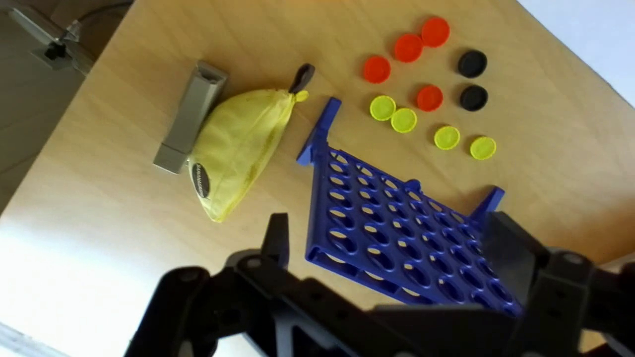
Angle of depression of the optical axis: 62 deg
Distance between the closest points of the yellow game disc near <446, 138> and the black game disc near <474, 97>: 3 cm
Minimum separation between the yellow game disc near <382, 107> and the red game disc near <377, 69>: 2 cm
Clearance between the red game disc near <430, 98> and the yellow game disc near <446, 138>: 3 cm
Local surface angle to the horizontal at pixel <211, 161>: 14 deg
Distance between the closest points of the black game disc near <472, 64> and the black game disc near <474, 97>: 1 cm
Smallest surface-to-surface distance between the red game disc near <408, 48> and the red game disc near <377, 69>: 1 cm
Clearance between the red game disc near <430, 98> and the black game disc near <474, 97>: 2 cm
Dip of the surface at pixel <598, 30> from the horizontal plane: 1 deg
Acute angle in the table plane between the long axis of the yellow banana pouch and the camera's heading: 28 deg
